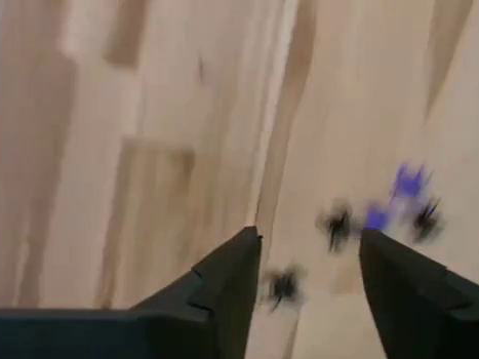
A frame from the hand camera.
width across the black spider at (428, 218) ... 2.1 centimeters
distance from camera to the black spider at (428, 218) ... 23.7 centimeters
